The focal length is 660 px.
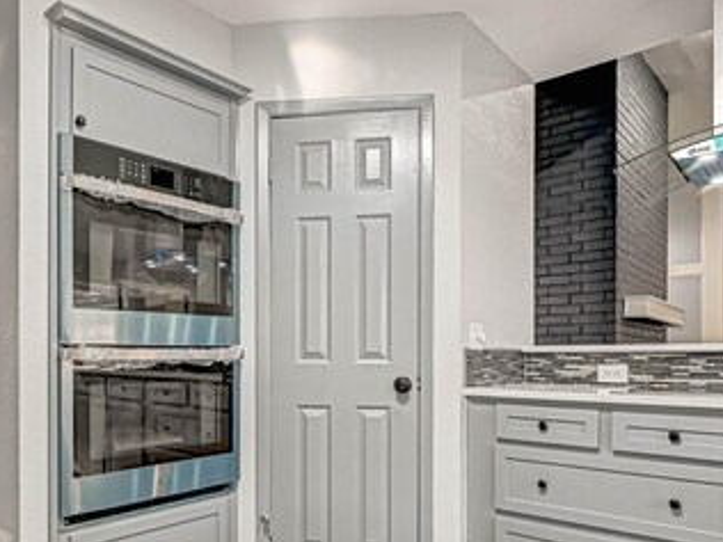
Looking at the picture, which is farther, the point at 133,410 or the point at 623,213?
the point at 623,213

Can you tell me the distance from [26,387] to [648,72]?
3.99m

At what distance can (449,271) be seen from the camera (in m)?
2.91

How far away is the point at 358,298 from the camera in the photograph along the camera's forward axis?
9.60 ft

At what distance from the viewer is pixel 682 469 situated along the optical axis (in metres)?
2.43

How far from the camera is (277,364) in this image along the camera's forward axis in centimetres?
292

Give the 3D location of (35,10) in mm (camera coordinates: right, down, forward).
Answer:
(-1151, -913, 2258)

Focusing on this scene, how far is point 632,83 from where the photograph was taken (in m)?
4.03

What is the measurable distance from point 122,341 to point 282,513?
42.6 inches

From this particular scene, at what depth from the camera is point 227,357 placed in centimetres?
277

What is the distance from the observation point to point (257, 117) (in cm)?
300

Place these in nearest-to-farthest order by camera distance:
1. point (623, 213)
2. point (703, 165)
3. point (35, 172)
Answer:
point (35, 172)
point (703, 165)
point (623, 213)

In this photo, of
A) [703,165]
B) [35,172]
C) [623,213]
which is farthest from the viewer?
[623,213]

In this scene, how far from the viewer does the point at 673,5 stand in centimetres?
304

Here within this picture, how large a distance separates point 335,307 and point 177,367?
74 centimetres

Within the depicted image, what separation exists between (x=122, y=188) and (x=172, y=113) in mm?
452

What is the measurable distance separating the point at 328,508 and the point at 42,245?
1622 mm

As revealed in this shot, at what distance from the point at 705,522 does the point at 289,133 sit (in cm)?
222

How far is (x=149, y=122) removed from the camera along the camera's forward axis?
260 centimetres

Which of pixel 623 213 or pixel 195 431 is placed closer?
pixel 195 431

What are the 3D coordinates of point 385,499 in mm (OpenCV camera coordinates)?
(94, 999, 2846)

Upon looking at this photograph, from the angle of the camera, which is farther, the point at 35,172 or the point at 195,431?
the point at 195,431

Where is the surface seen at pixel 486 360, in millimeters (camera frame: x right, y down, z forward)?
(564, 421, 3112)
